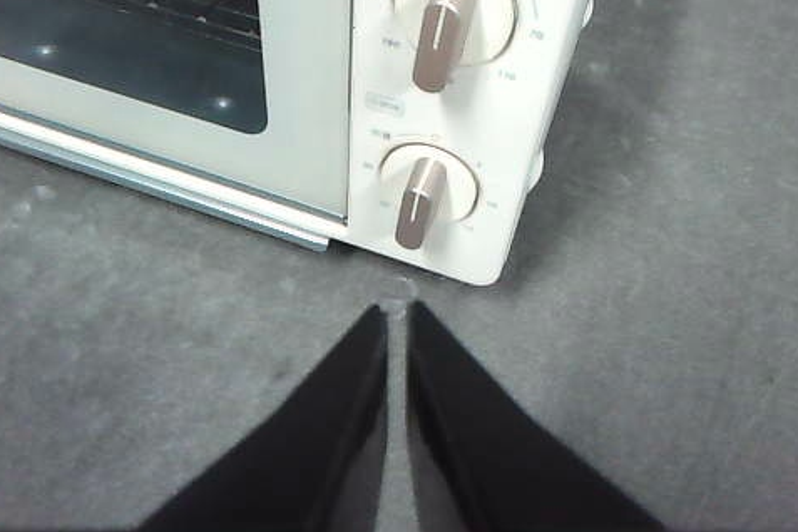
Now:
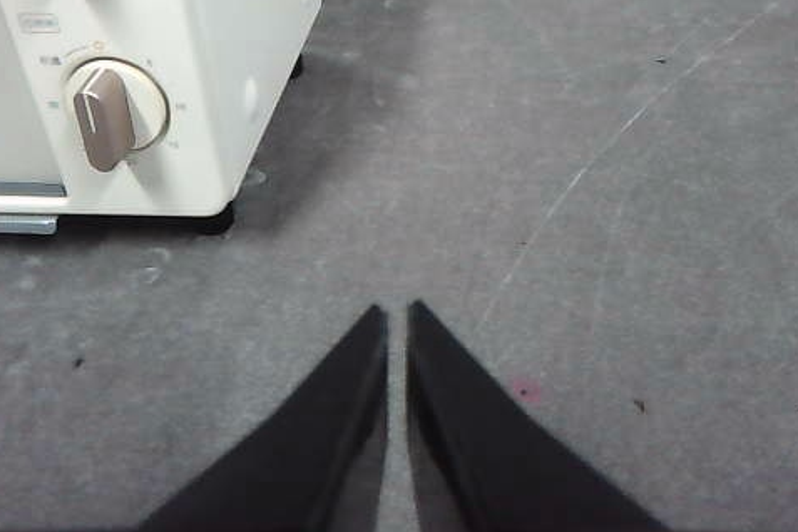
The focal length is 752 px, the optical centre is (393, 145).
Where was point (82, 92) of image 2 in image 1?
[415, 190]
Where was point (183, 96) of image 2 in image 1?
[497, 197]
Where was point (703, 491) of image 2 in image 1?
out of view
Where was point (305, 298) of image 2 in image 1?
[546, 384]
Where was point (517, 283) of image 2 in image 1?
[761, 431]
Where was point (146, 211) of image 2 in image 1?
[417, 263]
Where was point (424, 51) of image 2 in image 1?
[676, 82]
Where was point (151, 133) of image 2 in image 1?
[453, 215]
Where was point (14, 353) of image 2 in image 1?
[279, 368]
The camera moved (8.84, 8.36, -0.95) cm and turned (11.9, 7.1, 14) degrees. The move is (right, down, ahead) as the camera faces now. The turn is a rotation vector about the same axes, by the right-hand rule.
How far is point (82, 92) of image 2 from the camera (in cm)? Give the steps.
In image 1: (415, 190)
Lens distortion: small
With the camera's turn undone = (415, 190) rotated by (-11.9, -7.1, -14) degrees = (352, 355)
Disparity in x = 352 - 82 = 270 px
Pixels from centre = 352 - 393 = -41 px
Depth = (focal length * move right - pixels from centre * move ahead) / disparity = (752 * 8.84 - (-41) * (-0.95)) / 270 = (6647.68 - 38.95) / 270 = 6608.73 / 270 = 24.5 cm
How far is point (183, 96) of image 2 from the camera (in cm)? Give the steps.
In image 1: (497, 197)
Lens distortion: small
With the camera's turn undone = (497, 197) rotated by (-11.9, -7.1, -14) degrees = (435, 339)
Disparity in x = 435 - 183 = 252 px
Pixels from centre = 435 - 393 = 42 px
Depth = (focal length * move right - pixels from centre * move ahead) / disparity = (752 * 8.84 - 42 * (-0.95)) / 252 = (6647.68 - (-39.9)) / 252 = 6687.58 / 252 = 26.5 cm
